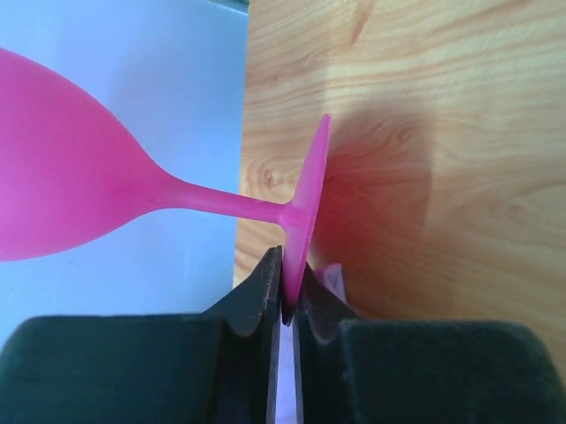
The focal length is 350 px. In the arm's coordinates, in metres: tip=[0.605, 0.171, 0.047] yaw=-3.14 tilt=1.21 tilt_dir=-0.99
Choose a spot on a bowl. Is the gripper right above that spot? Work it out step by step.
Bowl: pixel (62, 177)
Spot straight below the gripper: (314, 256)
Error right in the picture ≈ 0.000 m
Error up in the picture ≈ 0.027 m
Picture right, in the arm's axes = (cos(yaw), sin(yaw)) = (cos(-3.14), sin(-3.14)) = (-1.000, -0.002)
Picture up, in the arm's axes = (-sin(yaw), cos(yaw)) = (0.002, -1.000)
Move = error right × picture right + error up × picture up = 0.000 × (-1.000, -0.002) + 0.027 × (0.002, -1.000) = (0.000, -0.027) m
New position = tip + move = (0.605, 0.171) + (0.000, -0.027) = (0.605, 0.144) m
Length of the move = √(0.000² + (-0.027)²) = 0.027 m
Lined up (within 0.02 m)? 0.027 ≥ 0.02, so no
